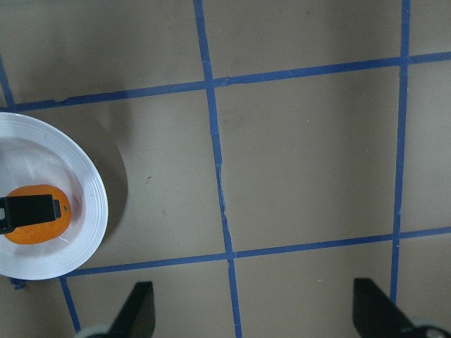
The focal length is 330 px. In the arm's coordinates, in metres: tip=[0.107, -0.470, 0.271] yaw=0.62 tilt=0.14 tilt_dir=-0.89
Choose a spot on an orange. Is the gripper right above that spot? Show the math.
Orange: pixel (35, 234)
Spot straight below the gripper: (235, 164)
Gap right in the picture: about -0.232 m
Gap up in the picture: about -0.063 m
Picture right, in the arm's axes = (cos(yaw), sin(yaw)) = (cos(0.62), sin(0.62)) = (0.814, 0.581)
Picture up, in the arm's axes = (-sin(yaw), cos(yaw)) = (-0.581, 0.814)
Move = gap right * picture right + gap up * picture up = -0.232 * (0.814, 0.581) + (-0.063) * (-0.581, 0.814) = (-0.152, -0.186) m
New position = tip + move = (0.107, -0.470) + (-0.152, -0.186) = (-0.045, -0.656) m
Length of the move = sqrt((-0.152)^2 + (-0.186)^2) = 0.240 m
Lined up (within 0.02 m)? 0.240 >= 0.02, so no
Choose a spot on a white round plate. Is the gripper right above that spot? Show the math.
White round plate: pixel (38, 155)
Spot straight below the gripper: (235, 164)
Gap right in the picture: about -0.243 m
Gap up in the picture: about 0.020 m
Picture right, in the arm's axes = (cos(yaw), sin(yaw)) = (cos(0.62), sin(0.62)) = (0.814, 0.581)
Picture up, in the arm's axes = (-sin(yaw), cos(yaw)) = (-0.581, 0.814)
Move = gap right * picture right + gap up * picture up = -0.243 * (0.814, 0.581) + 0.020 * (-0.581, 0.814) = (-0.209, -0.125) m
New position = tip + move = (0.107, -0.470) + (-0.209, -0.125) = (-0.102, -0.595) m
Length of the move = sqrt((-0.209)^2 + (-0.125)^2) = 0.244 m
Lined up (within 0.02 m)? 0.244 >= 0.02, so no
